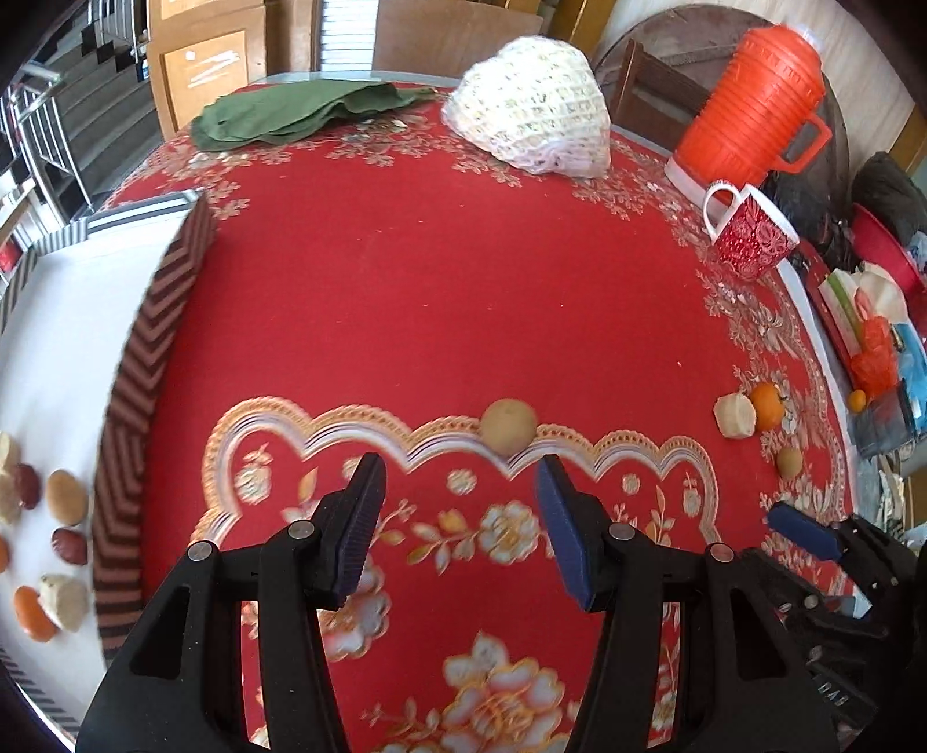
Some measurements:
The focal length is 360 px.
The gripper's maximum opening is 1.3 cm. Is the round tan-brown fruit at (x=509, y=428) narrow enough to go between the fingers? Yes or no?
=> No
is the round tan-brown fruit at (x=509, y=428) down or up from the folded green cloth at (x=291, y=111) in the frame
=> down
If we moved the folded green cloth at (x=291, y=111) instead of the camera, which way sideways would it need to go to be horizontally centred in the photo?
=> right
Across the image, toward the round tan-brown fruit at (x=509, y=428), which way does the red patterned mug at (x=750, y=234) need to go? Left or right?
=> left
Would carrying the red patterned mug at (x=750, y=234) to the round tan-brown fruit at (x=509, y=428) move it farther from the camera or closer to the camera?
=> closer
Which way, closer to the camera or farther from it, must the folded green cloth at (x=291, y=111) be carried to arrive at the round tan-brown fruit at (x=509, y=428)?
=> closer
For the red patterned mug at (x=750, y=234) to reach the round tan-brown fruit at (x=509, y=428), which vertical direction in the image does it need to move?
=> down
